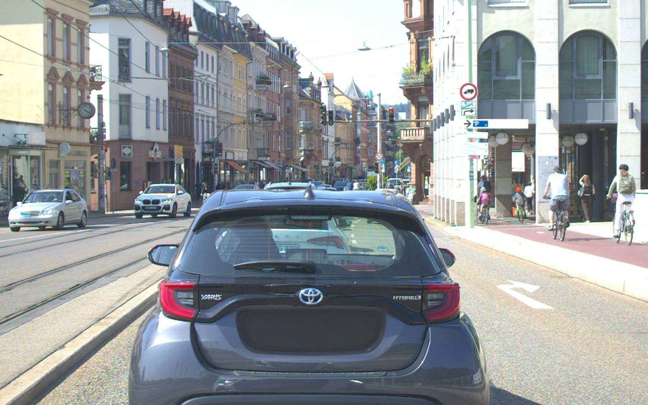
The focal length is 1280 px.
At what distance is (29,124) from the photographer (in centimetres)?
6290

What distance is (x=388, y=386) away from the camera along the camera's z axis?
19.3ft

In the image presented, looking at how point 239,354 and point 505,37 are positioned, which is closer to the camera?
point 239,354

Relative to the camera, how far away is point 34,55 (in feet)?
218

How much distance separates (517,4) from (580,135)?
6.99 meters

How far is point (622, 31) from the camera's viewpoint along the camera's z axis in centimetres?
4471

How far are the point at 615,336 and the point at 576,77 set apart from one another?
3298cm

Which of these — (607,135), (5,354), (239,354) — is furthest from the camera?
(607,135)

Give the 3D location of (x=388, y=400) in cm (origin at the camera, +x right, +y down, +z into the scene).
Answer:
(30, 90, 583)

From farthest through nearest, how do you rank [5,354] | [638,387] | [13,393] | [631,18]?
[631,18] → [5,354] → [638,387] → [13,393]

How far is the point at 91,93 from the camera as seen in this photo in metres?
73.1

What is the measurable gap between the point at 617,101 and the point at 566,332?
107 ft

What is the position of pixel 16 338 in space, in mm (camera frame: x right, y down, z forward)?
(-2874, 1264, 11935)

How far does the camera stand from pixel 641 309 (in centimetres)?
1623

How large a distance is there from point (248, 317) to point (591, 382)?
5022mm

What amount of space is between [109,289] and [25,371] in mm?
7653

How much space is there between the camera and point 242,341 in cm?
590

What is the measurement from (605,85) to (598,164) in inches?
357

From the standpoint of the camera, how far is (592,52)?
45.2 m

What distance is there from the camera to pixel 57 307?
589 inches

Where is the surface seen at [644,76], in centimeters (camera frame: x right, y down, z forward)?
(1116, -436, 4464)

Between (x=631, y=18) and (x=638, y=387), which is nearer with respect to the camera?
(x=638, y=387)

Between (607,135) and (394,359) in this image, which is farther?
(607,135)
